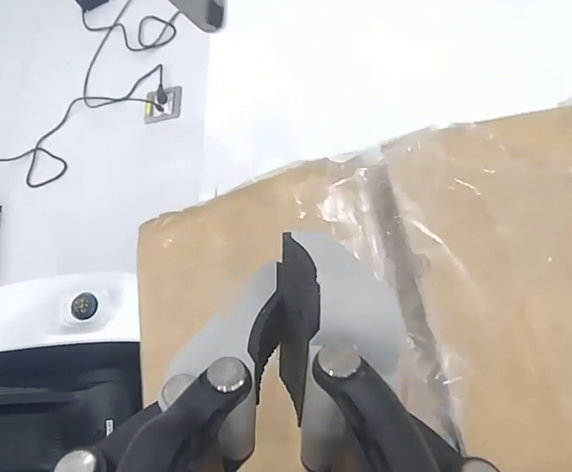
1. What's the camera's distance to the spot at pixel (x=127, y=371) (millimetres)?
741 millimetres.
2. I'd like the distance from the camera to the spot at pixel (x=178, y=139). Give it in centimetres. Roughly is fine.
120 centimetres.
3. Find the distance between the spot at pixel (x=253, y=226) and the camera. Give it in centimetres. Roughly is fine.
18 centimetres.
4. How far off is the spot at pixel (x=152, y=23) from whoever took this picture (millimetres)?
1400 millimetres.
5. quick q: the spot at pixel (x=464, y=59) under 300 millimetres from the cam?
No.
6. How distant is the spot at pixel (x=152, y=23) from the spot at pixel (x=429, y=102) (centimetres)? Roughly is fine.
131 centimetres.
